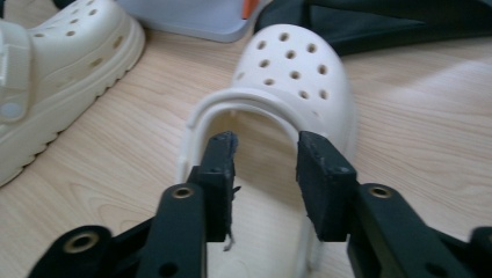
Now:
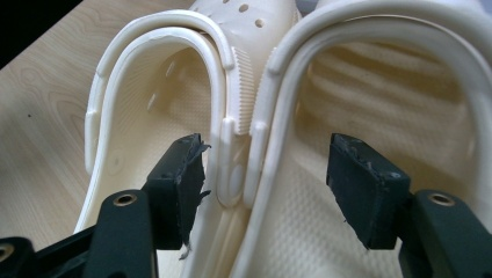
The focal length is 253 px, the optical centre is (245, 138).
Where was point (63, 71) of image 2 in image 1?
out of view
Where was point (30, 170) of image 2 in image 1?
out of view
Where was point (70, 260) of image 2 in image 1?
on the gripper
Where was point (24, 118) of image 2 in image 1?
out of view
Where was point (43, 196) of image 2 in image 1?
out of view
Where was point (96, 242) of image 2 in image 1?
on the gripper
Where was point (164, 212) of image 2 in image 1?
on the gripper
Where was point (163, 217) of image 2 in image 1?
on the gripper
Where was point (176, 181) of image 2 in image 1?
on the gripper
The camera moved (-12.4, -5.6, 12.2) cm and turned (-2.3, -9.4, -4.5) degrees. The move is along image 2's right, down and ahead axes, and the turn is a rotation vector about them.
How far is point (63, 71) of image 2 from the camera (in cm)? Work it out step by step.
Same point in image 1: out of view, so can't triangulate
Estimated depth: about 31.5 cm
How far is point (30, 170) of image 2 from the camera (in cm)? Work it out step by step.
Same point in image 1: out of view, so can't triangulate
Estimated depth: about 24.3 cm
